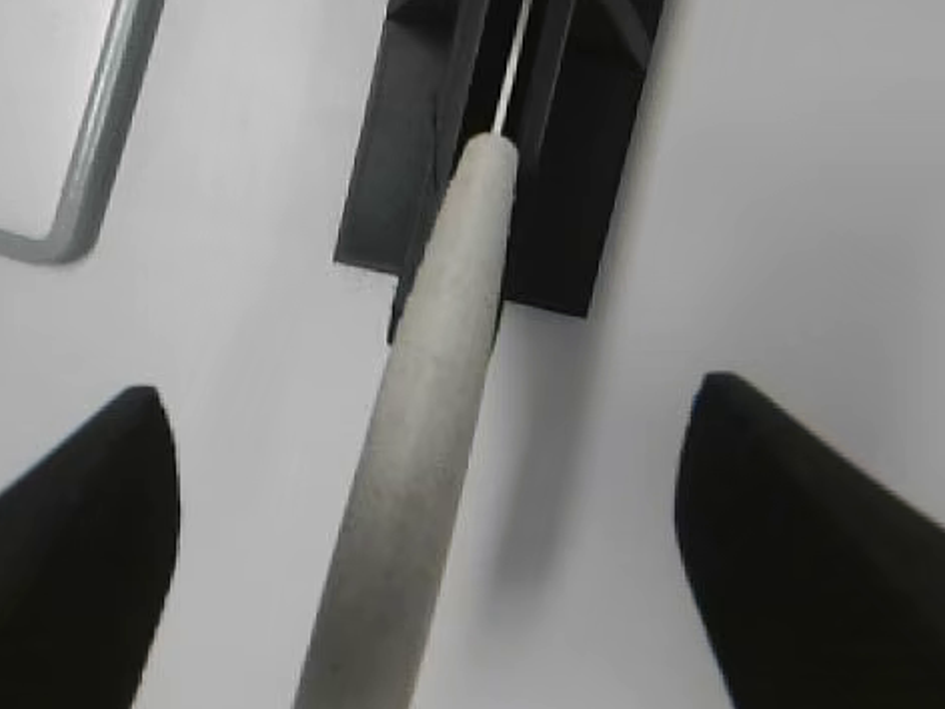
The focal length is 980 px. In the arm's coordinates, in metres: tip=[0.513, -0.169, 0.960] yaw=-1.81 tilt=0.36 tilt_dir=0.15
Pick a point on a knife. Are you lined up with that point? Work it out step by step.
Knife: at (409, 513)
Going straight down, the gripper lands at: (458, 394)
Gap right in the picture ≈ -0.008 m
Gap up in the picture ≈ -0.018 m
Picture right, in the arm's axes = (cos(yaw), sin(yaw)) = (cos(-1.81), sin(-1.81)) = (-0.237, -0.972)
Picture up, in the arm's axes = (-sin(yaw), cos(yaw)) = (0.972, -0.237)
Move = gap right × picture right + gap up × picture up = -0.008 × (-0.237, -0.972) + (-0.018) × (0.972, -0.237) = (-0.016, 0.012) m
Goal = tip + move = (0.513, -0.169) + (-0.016, 0.012) = (0.497, -0.157) m
Length of the move = √((-0.016)² + 0.012²) = 0.02000 m
Lined up (within 0.02 m)? 0.02000 ≥ 0.02, so no
